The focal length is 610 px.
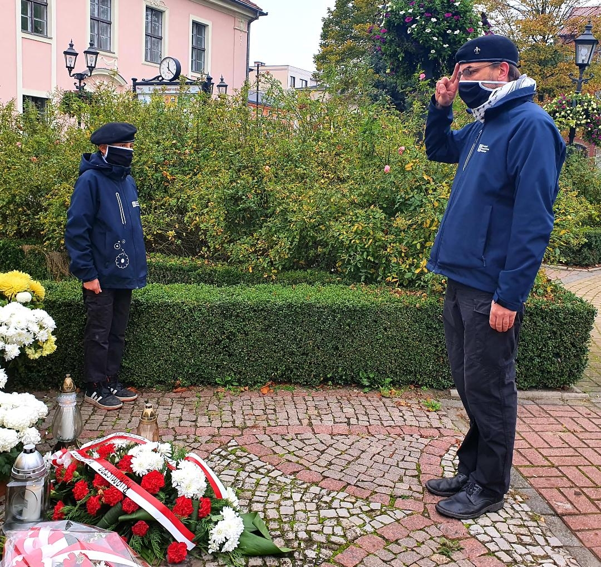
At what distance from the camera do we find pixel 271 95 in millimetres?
7629

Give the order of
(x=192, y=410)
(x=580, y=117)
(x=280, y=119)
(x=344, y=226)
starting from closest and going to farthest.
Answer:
(x=192, y=410), (x=344, y=226), (x=280, y=119), (x=580, y=117)

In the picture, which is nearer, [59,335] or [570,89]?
[59,335]

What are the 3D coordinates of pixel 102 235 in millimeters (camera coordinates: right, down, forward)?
(-1460, -356, 4465)

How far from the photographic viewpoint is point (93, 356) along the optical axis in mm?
4488

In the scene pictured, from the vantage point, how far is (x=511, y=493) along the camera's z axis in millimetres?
3514

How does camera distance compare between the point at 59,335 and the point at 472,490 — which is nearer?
the point at 472,490

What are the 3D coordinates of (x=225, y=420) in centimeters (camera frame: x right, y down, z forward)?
(-54, 98, 436)

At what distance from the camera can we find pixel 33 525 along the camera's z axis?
2672 millimetres

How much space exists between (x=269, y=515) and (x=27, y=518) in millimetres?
1169

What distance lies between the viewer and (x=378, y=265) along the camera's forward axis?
19.1 ft

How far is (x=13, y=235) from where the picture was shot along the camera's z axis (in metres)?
8.45

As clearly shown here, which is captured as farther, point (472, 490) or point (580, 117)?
point (580, 117)

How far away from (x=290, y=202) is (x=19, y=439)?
3.67 metres

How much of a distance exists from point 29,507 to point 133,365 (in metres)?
2.10

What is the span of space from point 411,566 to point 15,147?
7.97 metres

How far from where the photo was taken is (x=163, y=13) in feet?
84.7

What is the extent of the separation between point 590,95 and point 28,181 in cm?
1221

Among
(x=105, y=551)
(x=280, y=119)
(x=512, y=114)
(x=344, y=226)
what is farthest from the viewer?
(x=280, y=119)

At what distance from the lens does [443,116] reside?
3.43 metres

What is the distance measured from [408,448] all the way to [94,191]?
286 cm

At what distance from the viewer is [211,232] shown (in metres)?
6.71

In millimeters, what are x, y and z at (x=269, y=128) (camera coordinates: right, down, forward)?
(-382, -1913, 7500)
